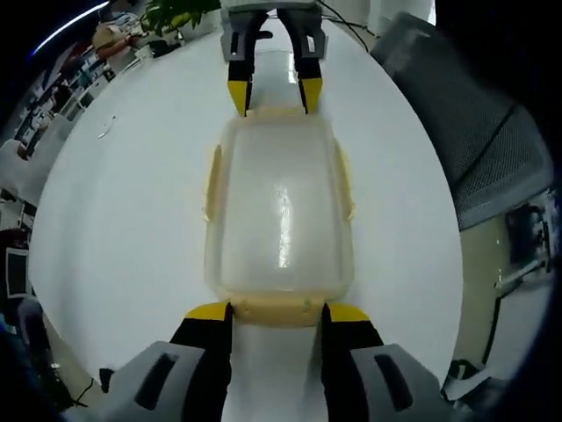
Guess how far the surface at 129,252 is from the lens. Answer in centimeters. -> roughly 14.4 centimeters
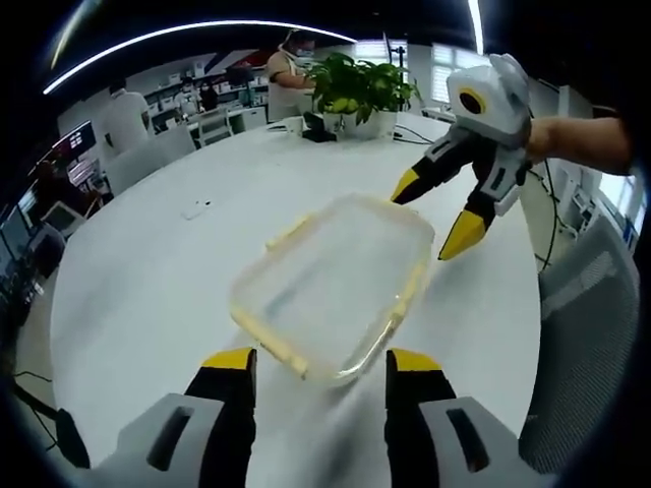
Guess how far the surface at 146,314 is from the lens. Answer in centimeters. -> roughly 19.7 centimeters
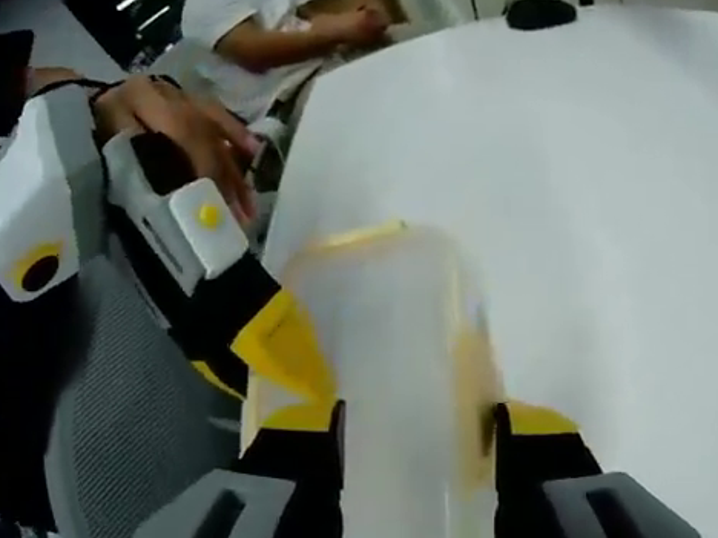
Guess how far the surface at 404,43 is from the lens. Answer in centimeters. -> roughly 39.7 centimeters
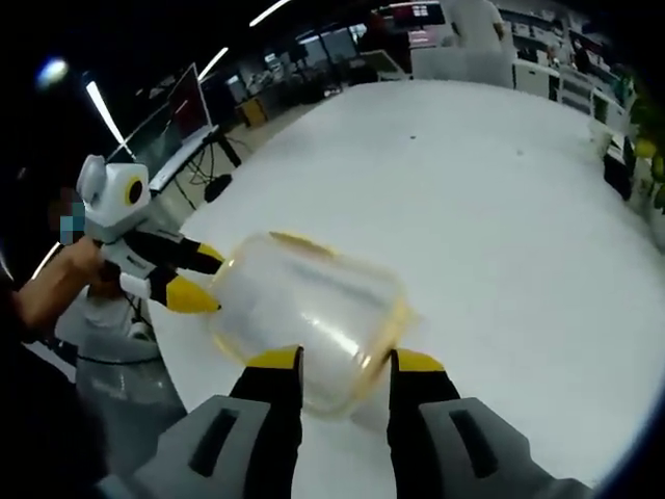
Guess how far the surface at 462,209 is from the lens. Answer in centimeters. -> roughly 23.5 centimeters
